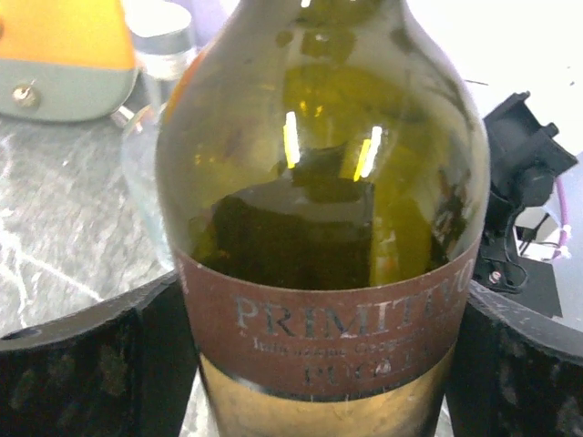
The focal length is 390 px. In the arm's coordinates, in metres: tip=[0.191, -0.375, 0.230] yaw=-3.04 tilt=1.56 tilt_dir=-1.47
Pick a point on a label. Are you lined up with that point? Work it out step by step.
Label: pixel (315, 346)
Spot straight below the gripper: (291, 408)
Offset right in the image ≈ -0.005 m, ignoring height (the point only appears right of the landing spot because of the viewpoint)
Offset up in the image ≈ -0.053 m, ignoring height (the point only appears above the landing spot because of the viewpoint)
Image right, in the arm's axes = (cos(yaw), sin(yaw)) = (cos(-3.04), sin(-3.04)) = (-0.995, -0.101)
Image up, in the arm's axes = (-sin(yaw), cos(yaw)) = (0.101, -0.995)
Move = offset right * image right + offset up * image up = -0.005 * (-0.995, -0.101) + (-0.053) * (0.101, -0.995) = (0.000, 0.053) m
Target = tip + move = (0.191, -0.375) + (0.000, 0.053) = (0.191, -0.322) m
Length of the move = sqrt(0.000^2 + 0.053^2) = 0.053 m
Lined up (within 0.02 m)? 0.053 >= 0.02, so no
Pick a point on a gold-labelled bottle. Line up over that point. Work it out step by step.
Gold-labelled bottle: pixel (323, 150)
Spot straight below the gripper: (291, 408)
Offset right in the image ≈ -0.007 m, ignoring height (the point only appears right of the landing spot because of the viewpoint)
Offset up in the image ≈ -0.031 m, ignoring height (the point only appears above the landing spot because of the viewpoint)
Image right, in the arm's axes = (cos(yaw), sin(yaw)) = (cos(-3.04), sin(-3.04)) = (-0.995, -0.101)
Image up, in the arm's axes = (-sin(yaw), cos(yaw)) = (0.101, -0.995)
Move = offset right * image right + offset up * image up = -0.007 * (-0.995, -0.101) + (-0.031) * (0.101, -0.995) = (0.004, 0.032) m
Target = tip + move = (0.191, -0.375) + (0.004, 0.032) = (0.195, -0.343) m
Length of the move = sqrt(0.004^2 + 0.032^2) = 0.032 m
Already lined up (within 0.02 m)? 0.032 >= 0.02, so no
